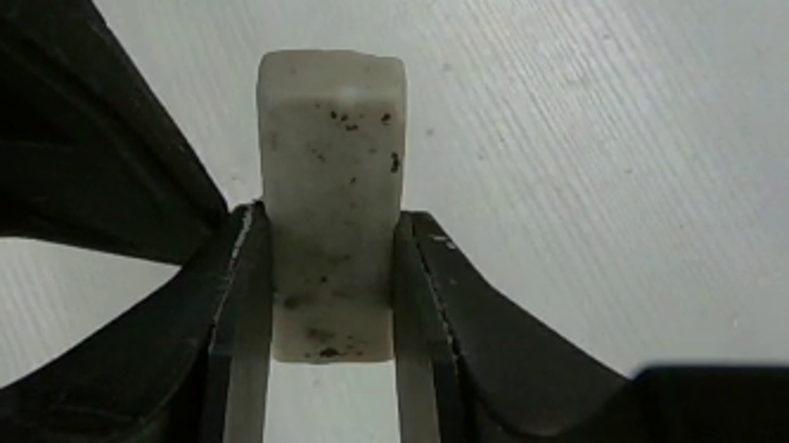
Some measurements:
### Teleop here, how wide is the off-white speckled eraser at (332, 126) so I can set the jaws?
19 millimeters

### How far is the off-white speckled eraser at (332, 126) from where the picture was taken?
About 130 millimeters.

